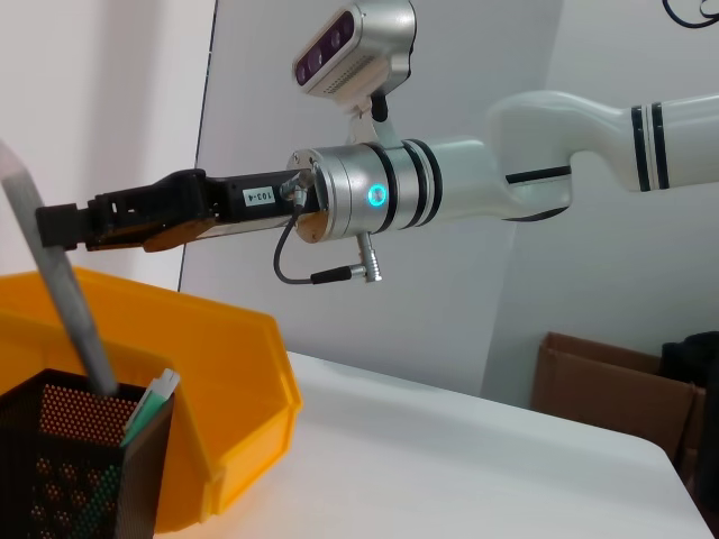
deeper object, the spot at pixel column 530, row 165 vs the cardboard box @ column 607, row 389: the cardboard box @ column 607, row 389
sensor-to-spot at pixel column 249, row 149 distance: 83.1cm
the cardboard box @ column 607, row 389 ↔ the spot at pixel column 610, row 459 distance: 214.3cm
